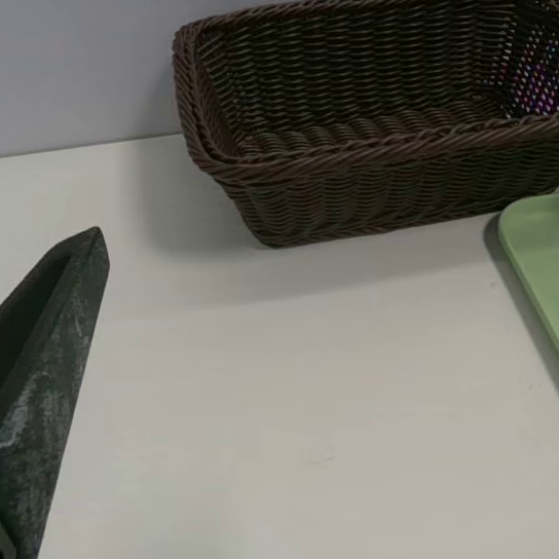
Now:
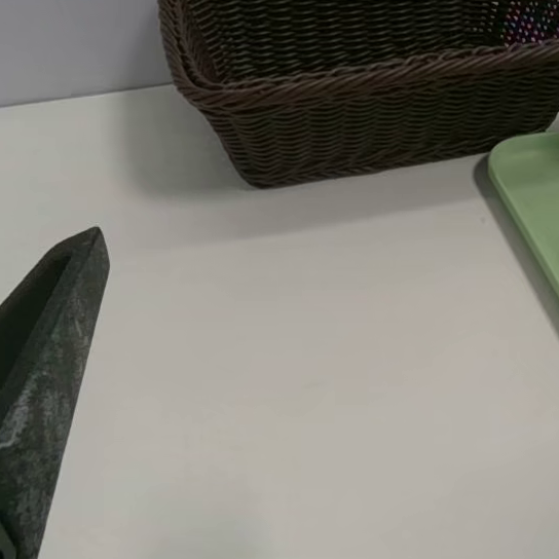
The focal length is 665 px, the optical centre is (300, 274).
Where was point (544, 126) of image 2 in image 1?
[553, 188]
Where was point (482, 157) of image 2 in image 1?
[492, 217]
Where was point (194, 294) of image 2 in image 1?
[209, 361]
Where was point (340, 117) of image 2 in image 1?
[353, 185]
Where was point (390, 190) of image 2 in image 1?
[402, 251]
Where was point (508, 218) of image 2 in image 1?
[518, 283]
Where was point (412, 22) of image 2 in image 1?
[423, 75]
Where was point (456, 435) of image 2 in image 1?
[467, 516]
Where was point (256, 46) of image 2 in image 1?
[268, 100]
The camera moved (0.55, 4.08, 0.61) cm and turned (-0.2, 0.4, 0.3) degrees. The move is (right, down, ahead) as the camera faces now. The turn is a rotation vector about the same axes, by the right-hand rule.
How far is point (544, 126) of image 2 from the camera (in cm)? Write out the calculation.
Match in image 1: (553, 188)
Lens distortion: small
Corrected for the turn = (553, 188) rotated by (0.2, -0.4, -0.3) degrees = (547, 185)
Disparity in y = 185 − 126 = 59 px
Pixels from centre = 185 − 274 = -89 px
Depth = (focal length × move down − pixels from centre × move ahead) ÷ disparity = (665 × 4.08 − (-89) × 0.61) ÷ 59 = (2713.2 − (-54.29)) ÷ 59 = 2767.49 ÷ 59 = 46.9 cm
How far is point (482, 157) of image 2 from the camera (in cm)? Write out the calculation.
Match in image 1: (492, 217)
Lens distortion: small
Corrected for the turn = (492, 217) rotated by (0.2, -0.4, -0.3) degrees = (487, 214)
Disparity in y = 214 − 157 = 57 px
Pixels from centre = 214 − 274 = -60 px
Depth = (focal length × move down − pixels from centre × move ahead) ÷ disparity = (665 × 4.08 − (-60) × 0.61) ÷ 57 = (2713.2 − (-36.6)) ÷ 57 = 2749.8 ÷ 57 = 48.2 cm
